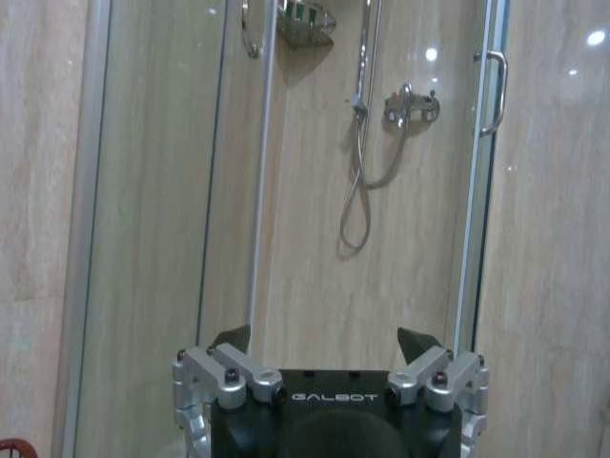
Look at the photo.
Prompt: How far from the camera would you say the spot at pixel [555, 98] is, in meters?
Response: From the viewpoint of this photo, the spot at pixel [555, 98] is 0.988 meters away.

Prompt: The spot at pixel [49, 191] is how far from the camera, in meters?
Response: The range from the camera to the spot at pixel [49, 191] is 0.623 meters.

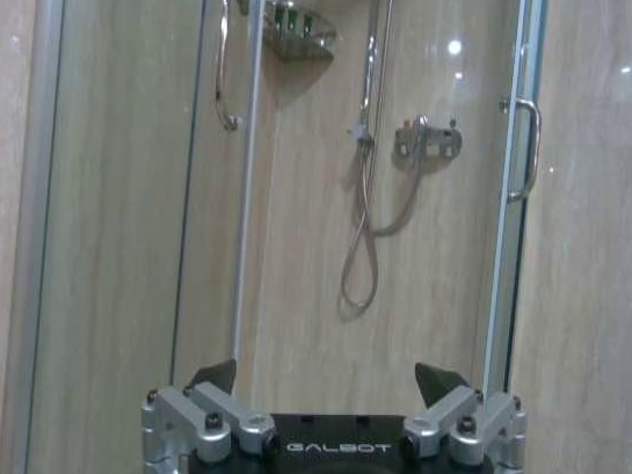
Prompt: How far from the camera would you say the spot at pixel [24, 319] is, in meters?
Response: From the viewpoint of this photo, the spot at pixel [24, 319] is 0.655 meters away.

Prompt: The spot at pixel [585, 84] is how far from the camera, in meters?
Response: The range from the camera to the spot at pixel [585, 84] is 1.031 meters.

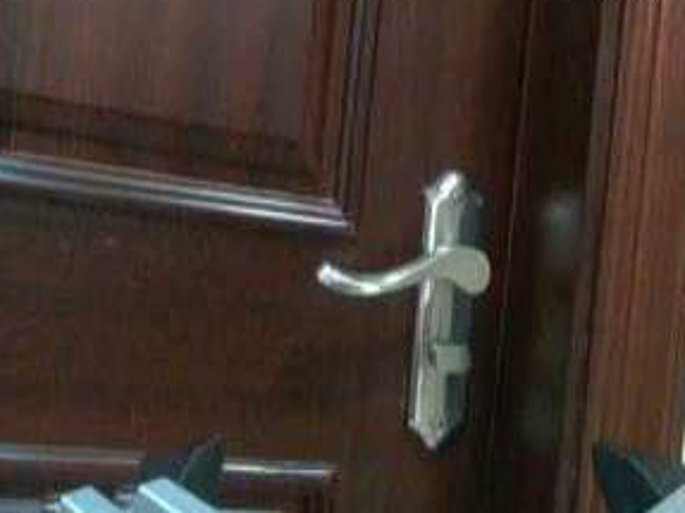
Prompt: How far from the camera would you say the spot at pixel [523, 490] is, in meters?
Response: From the viewpoint of this photo, the spot at pixel [523, 490] is 0.505 meters away.

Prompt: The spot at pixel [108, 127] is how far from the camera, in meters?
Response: The range from the camera to the spot at pixel [108, 127] is 0.476 meters.

